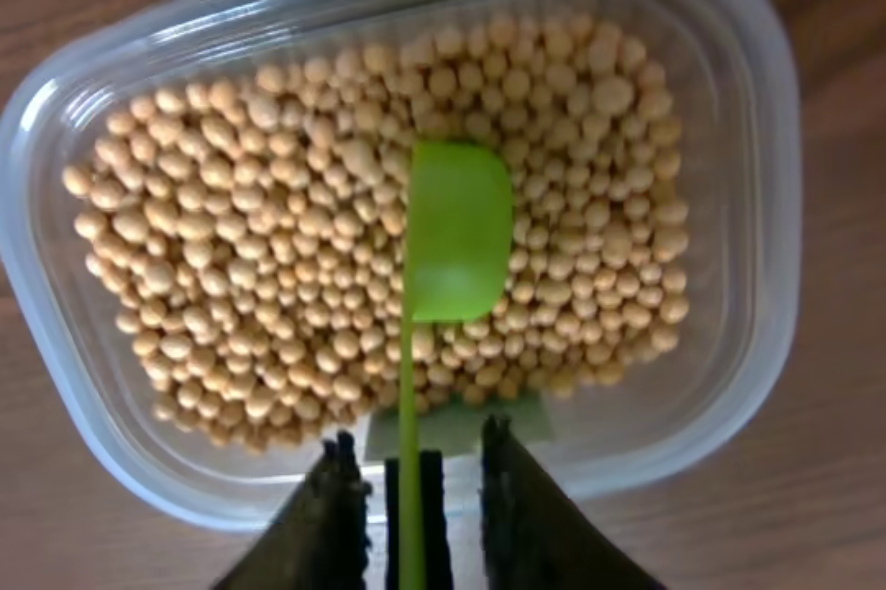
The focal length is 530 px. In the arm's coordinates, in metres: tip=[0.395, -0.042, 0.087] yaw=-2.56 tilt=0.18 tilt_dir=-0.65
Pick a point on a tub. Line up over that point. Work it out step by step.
Tub: at (33, 148)
Where the gripper would land: (417, 376)
Gap right in the image ≈ -0.077 m
Gap up in the image ≈ 0.059 m
Image right, in the arm's axes = (cos(yaw), sin(yaw)) = (cos(-2.56), sin(-2.56)) = (-0.836, -0.549)
Image up, in the arm's axes = (-sin(yaw), cos(yaw)) = (0.549, -0.836)
Move = gap right × image right + gap up × image up = -0.077 × (-0.836, -0.549) + 0.059 × (0.549, -0.836) = (0.097, -0.007) m
New position = tip + move = (0.395, -0.042) + (0.097, -0.007) = (0.492, -0.049) m
Distance to move = √(0.097² + (-0.007)²) = 0.097 m
Lined up before moving (within 0.02 m)? 0.097 ≥ 0.02, so no
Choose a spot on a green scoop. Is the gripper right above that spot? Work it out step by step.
Green scoop: at (456, 230)
Where the gripper would land: (417, 376)
Gap right in the image ≈ 0.009 m
Gap up in the image ≈ 0.042 m
Image right, in the arm's axes = (cos(yaw), sin(yaw)) = (cos(-2.56), sin(-2.56)) = (-0.836, -0.549)
Image up, in the arm's axes = (-sin(yaw), cos(yaw)) = (0.549, -0.836)
Move = gap right × image right + gap up × image up = 0.009 × (-0.836, -0.549) + 0.042 × (0.549, -0.836) = (0.016, -0.040) m
New position = tip + move = (0.395, -0.042) + (0.016, -0.040) = (0.411, -0.082) m
Distance to move = √(0.016² + (-0.040)²) = 0.043 m
Lined up (within 0.02 m)? 0.043 ≥ 0.02, so no
